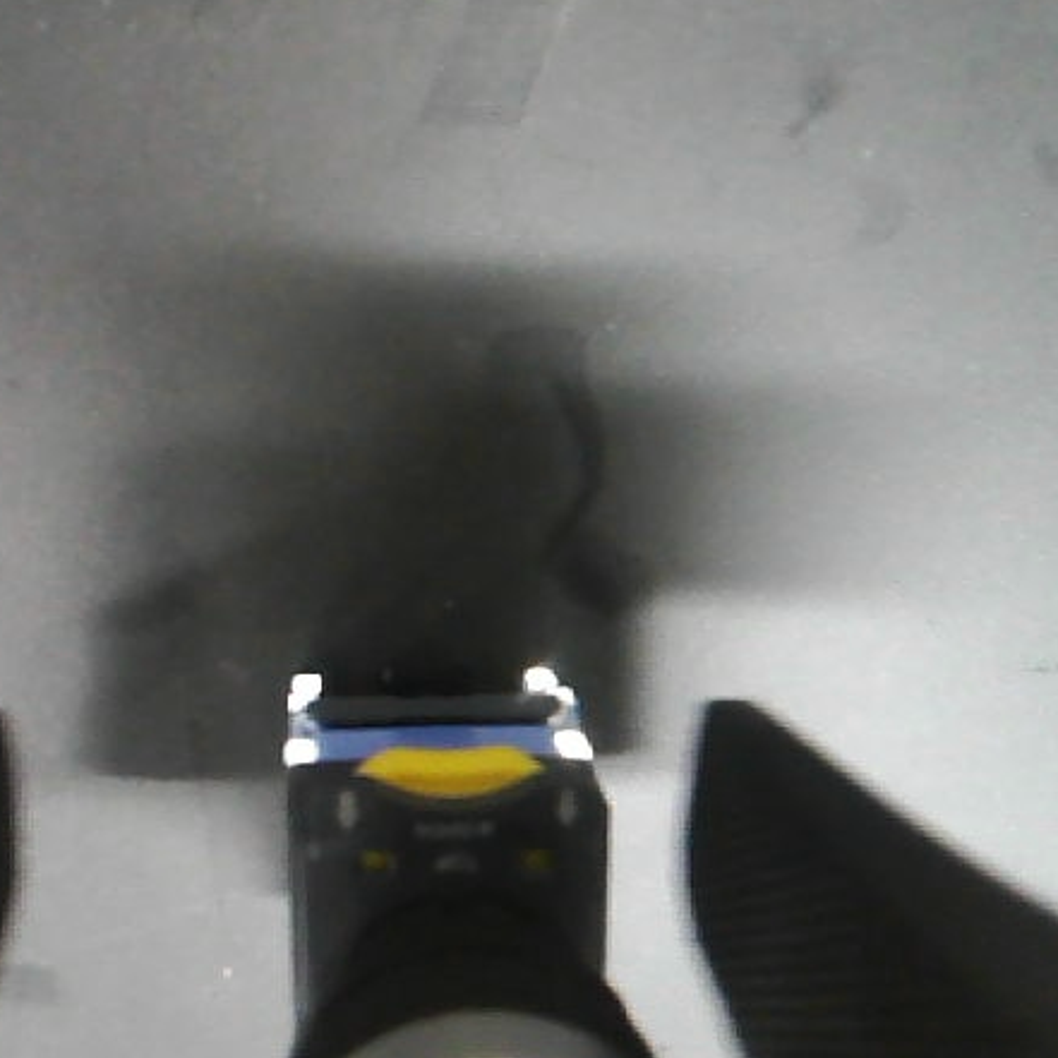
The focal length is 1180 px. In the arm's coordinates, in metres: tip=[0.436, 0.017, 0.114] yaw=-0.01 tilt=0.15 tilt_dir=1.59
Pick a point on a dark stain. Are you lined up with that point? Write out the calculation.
Dark stain: at (1054, 159)
Where the gripper would land: (356, 787)
Gap right in the image ≈ 0.072 m
Gap up in the image ≈ 0.065 m
Image right, in the arm's axes = (cos(yaw), sin(yaw)) = (cos(-0.01), sin(-0.01)) = (1.000, -0.010)
Image up, in the arm's axes = (-sin(yaw), cos(yaw)) = (0.010, 1.000)
Move = gap right · image right + gap up · image up = 0.072 · (1.000, -0.010) + 0.065 · (0.010, 1.000) = (0.073, 0.064) m
Goal = tip + move = (0.436, 0.017) + (0.073, 0.064) = (0.509, 0.081) m
Distance to move = √(0.073² + 0.064²) = 0.097 m
Lined up (within 0.02 m)? 0.097 ≥ 0.02, so no
